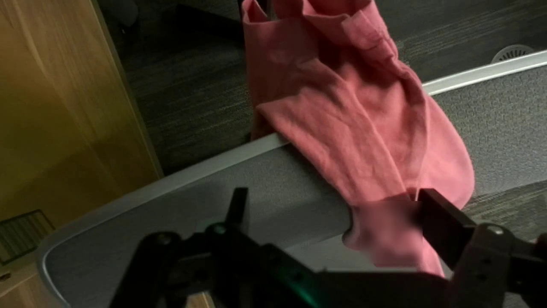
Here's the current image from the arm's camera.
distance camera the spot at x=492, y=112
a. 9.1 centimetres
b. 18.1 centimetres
b
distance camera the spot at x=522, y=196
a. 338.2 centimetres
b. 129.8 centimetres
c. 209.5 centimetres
b
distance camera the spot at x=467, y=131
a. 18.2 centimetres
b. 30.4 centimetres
a
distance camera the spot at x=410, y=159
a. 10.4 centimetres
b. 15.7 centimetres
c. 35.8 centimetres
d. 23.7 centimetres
b
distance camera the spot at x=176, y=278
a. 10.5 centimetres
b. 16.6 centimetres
a
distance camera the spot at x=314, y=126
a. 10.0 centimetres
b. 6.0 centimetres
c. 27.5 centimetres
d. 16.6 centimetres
d
